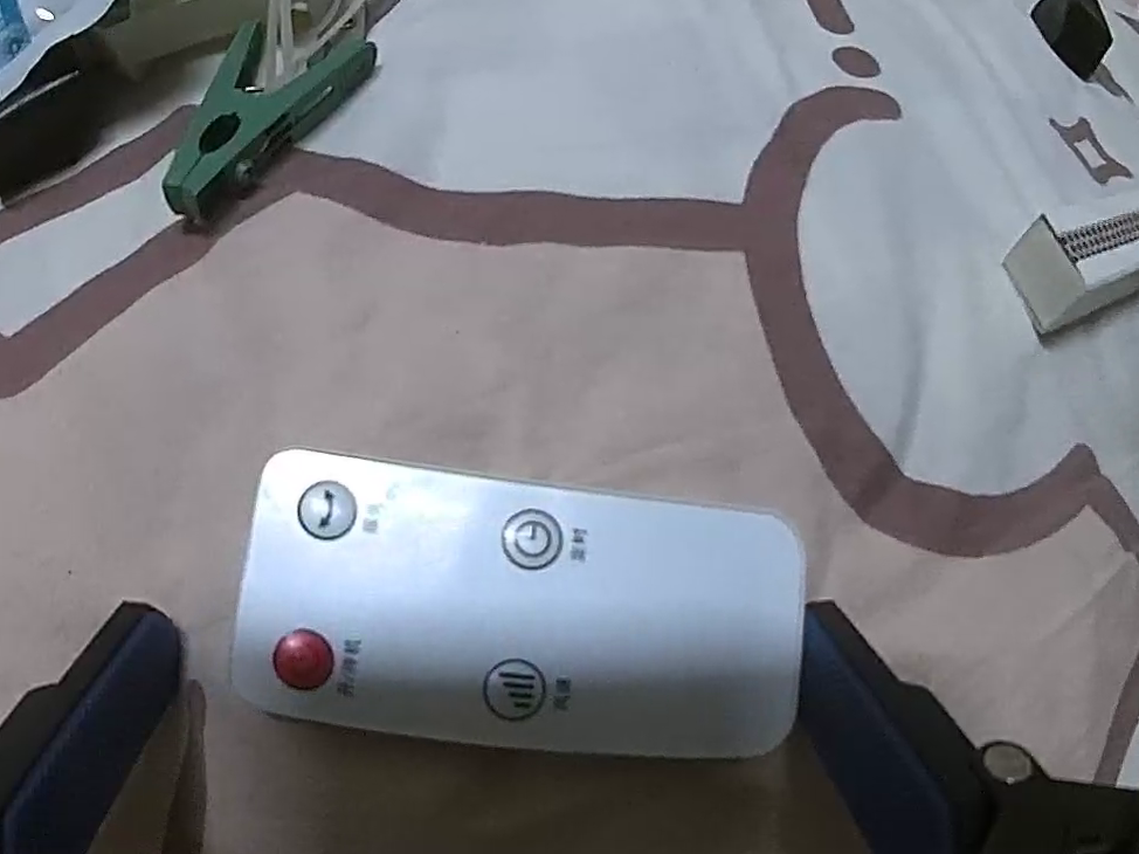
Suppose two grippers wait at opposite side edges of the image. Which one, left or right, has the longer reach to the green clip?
right
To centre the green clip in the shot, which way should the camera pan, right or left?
left
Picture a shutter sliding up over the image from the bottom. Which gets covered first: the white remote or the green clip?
the white remote
